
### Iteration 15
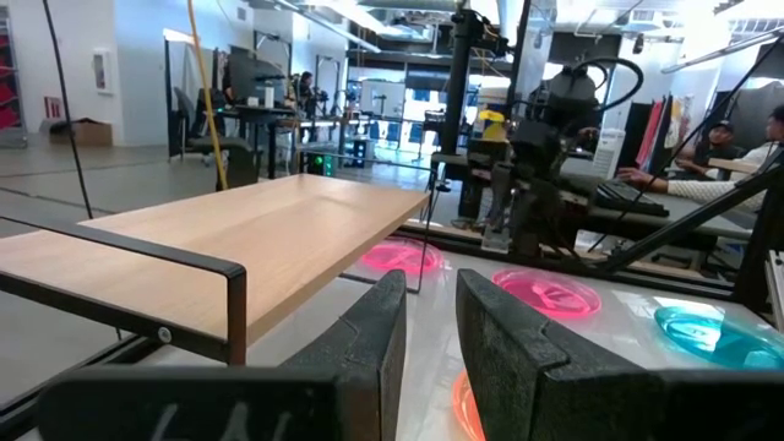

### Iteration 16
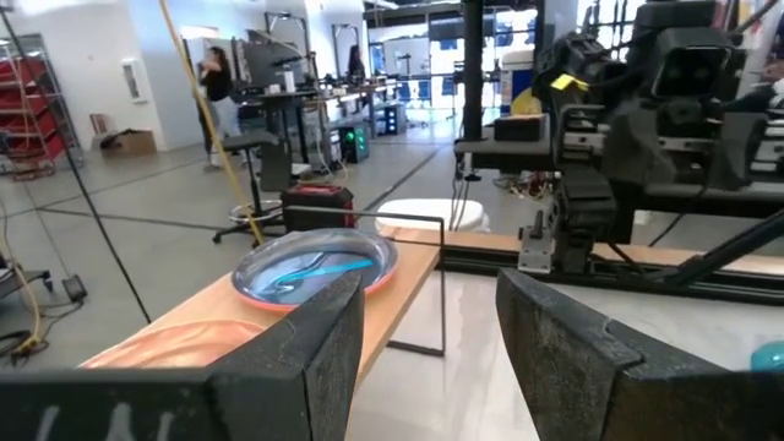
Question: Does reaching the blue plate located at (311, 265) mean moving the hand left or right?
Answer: Left.

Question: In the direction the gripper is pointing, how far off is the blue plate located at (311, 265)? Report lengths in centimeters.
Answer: 26.4 cm.

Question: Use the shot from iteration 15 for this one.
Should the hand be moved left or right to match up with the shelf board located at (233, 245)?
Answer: Left.

